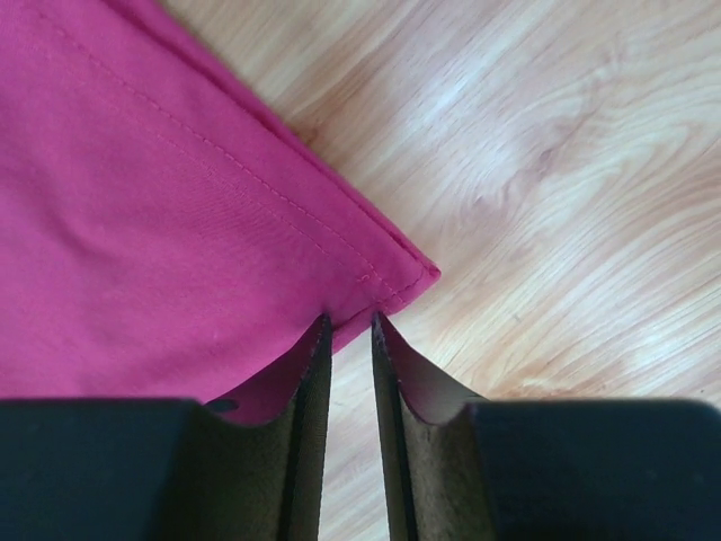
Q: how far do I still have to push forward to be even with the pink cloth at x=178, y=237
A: 1.2 cm
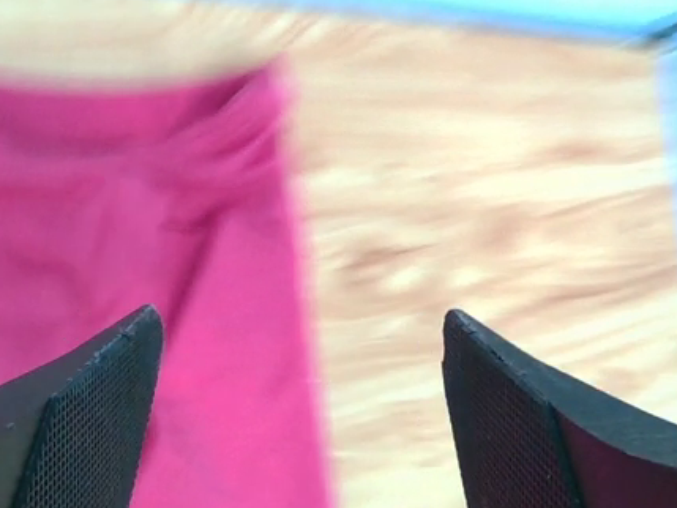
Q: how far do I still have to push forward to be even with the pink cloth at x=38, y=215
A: 8.9 cm
